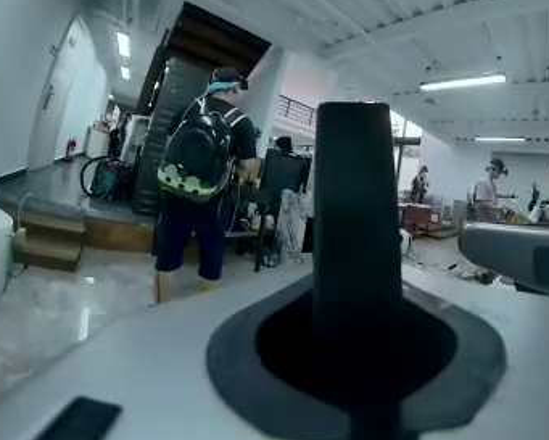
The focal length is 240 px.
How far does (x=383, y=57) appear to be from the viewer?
252.7 centimetres

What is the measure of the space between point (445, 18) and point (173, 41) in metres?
3.19

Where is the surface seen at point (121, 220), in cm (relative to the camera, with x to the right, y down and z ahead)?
(-143.3, 6.6, 228.3)

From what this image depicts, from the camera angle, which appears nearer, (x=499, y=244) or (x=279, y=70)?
(x=499, y=244)

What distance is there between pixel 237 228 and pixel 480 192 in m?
2.82

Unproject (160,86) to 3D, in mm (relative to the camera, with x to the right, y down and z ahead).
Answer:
(-1313, -1332, 2357)

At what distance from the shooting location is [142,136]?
3.00m

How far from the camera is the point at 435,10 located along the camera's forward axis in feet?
4.43

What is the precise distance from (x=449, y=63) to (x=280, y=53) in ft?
7.72

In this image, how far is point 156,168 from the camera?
2.50m

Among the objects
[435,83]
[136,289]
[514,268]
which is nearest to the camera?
[514,268]

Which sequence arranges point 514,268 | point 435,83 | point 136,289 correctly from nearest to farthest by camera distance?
point 514,268 → point 136,289 → point 435,83

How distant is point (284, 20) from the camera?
7.284ft

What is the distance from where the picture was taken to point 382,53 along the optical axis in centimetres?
246.7

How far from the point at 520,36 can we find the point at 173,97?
3798 mm

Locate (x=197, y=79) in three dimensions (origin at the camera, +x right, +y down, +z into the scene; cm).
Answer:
(-91.8, -144.5, 238.6)

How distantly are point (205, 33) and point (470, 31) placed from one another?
10.431 feet

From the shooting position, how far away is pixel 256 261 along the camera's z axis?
2.58 meters

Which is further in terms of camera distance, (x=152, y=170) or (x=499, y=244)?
(x=152, y=170)

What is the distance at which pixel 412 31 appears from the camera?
160.6 cm

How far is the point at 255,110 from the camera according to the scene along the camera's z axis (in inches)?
123.65

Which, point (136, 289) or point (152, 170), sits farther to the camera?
point (152, 170)

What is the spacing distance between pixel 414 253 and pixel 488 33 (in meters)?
3.34
